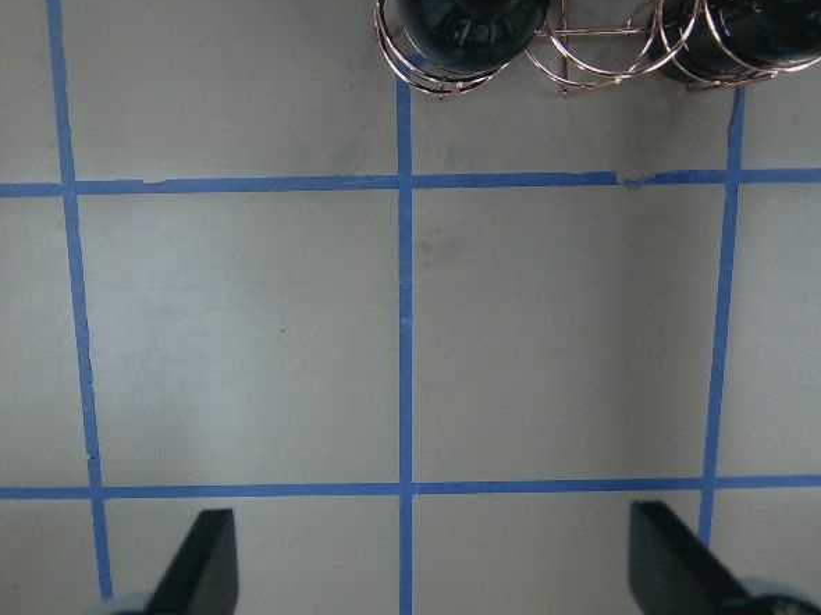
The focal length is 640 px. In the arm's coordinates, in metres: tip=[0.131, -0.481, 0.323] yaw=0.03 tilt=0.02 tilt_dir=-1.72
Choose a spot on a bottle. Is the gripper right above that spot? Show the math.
Bottle: at (475, 3)
Where the gripper would land: (399, 309)
Error right in the image ≈ 0.029 m
Error up in the image ≈ 0.159 m
Image right, in the arm's axes = (cos(yaw), sin(yaw)) = (cos(0.03), sin(0.03)) = (1.000, 0.030)
Image up, in the arm's axes = (-sin(yaw), cos(yaw)) = (-0.030, 1.000)
Move = error right × image right + error up × image up = 0.029 × (1.000, 0.030) + 0.159 × (-0.030, 1.000) = (0.024, 0.160) m
Goal = tip + move = (0.131, -0.481) + (0.024, 0.160) = (0.155, -0.321) m
Distance to move = √(0.024² + 0.160²) = 0.162 m
Lined up (within 0.02 m)? 0.162 ≥ 0.02, so no
